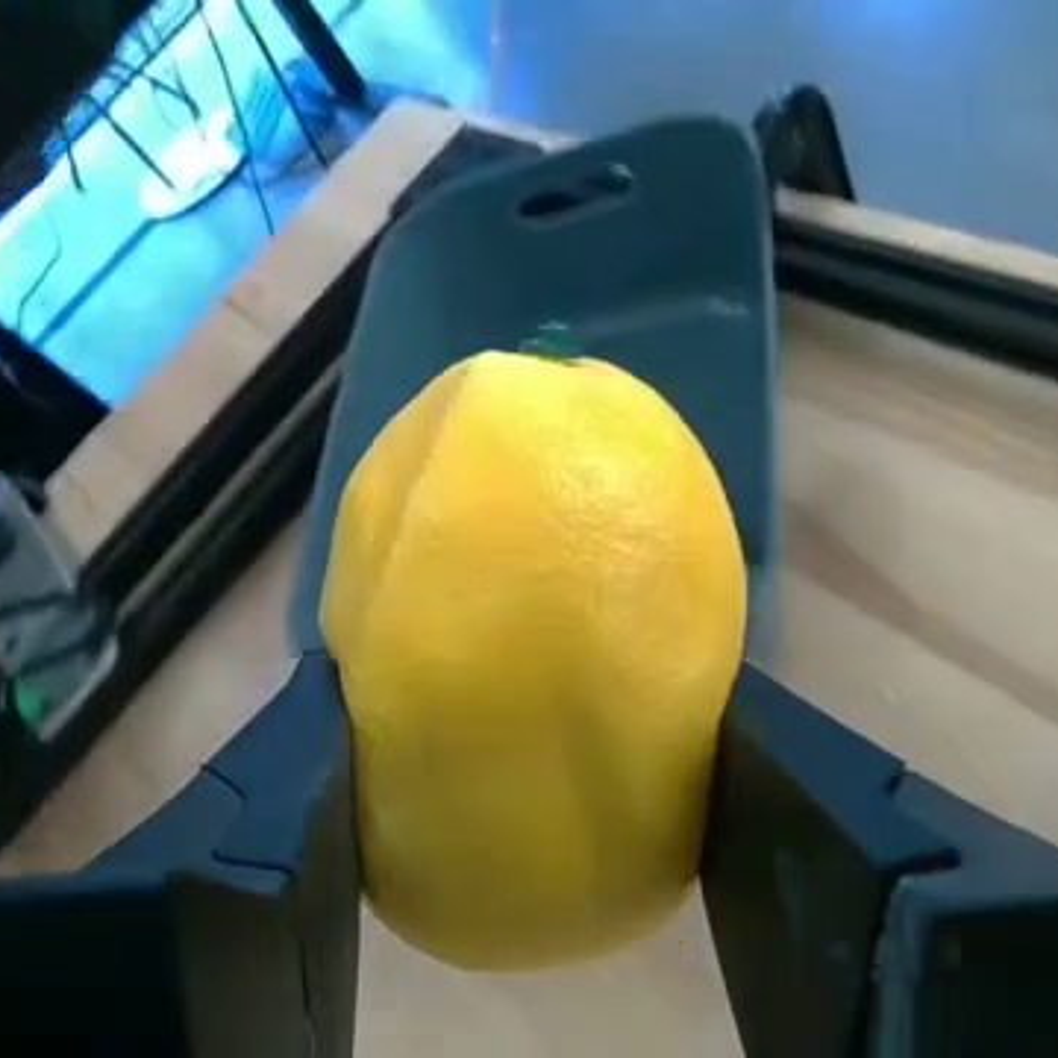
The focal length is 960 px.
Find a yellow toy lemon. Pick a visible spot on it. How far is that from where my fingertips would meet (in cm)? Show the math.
Where the fingertips would meet: at (552, 696), depth ~ 10.9 cm
Yellow toy lemon: at (533, 598), depth ~ 8.6 cm
Ahead = object depth - fingertip depth = 8.6 - 10.9 = -2.3 cm
Right of the fingertips ~ -0.4 cm
Down from the fingertips ~ -1.3 cm
Straight-line distance = sqrt(ahead**2 + right**2 + down**2) = sqrt((-2.3)**2 + (-0.4)**2 + (-1.3)**2) = 2.7 cm
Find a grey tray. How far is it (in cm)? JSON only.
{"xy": [592, 248], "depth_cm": 36.9}
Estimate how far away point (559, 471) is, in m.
0.089
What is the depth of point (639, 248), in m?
0.363
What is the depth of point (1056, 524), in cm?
27.6
